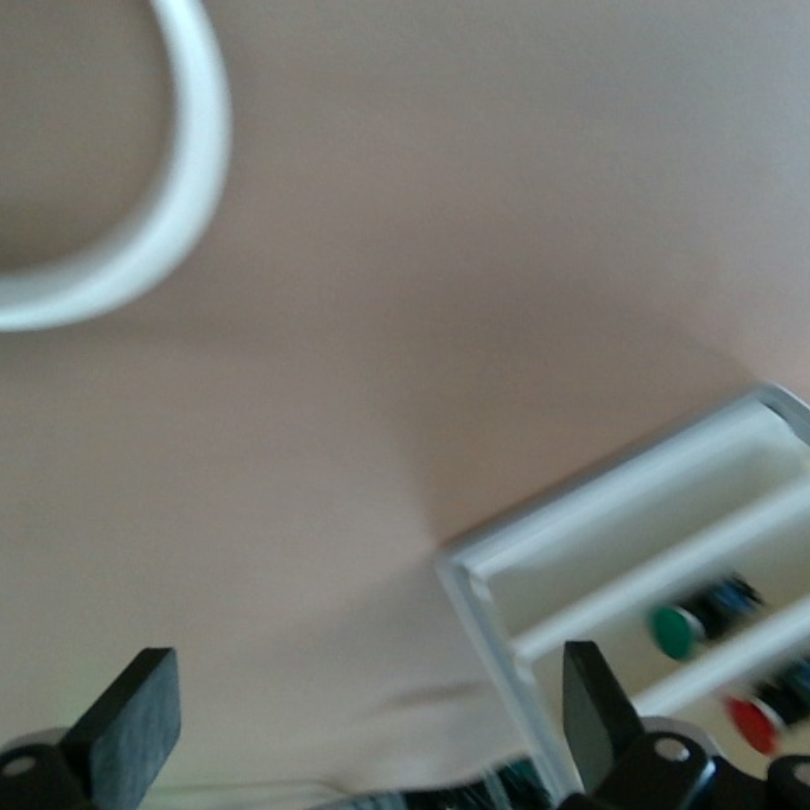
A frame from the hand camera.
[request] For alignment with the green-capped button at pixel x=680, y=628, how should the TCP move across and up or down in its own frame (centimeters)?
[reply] 18.9cm to the right, 10.7cm down
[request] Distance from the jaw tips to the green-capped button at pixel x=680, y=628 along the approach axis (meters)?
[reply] 0.266m
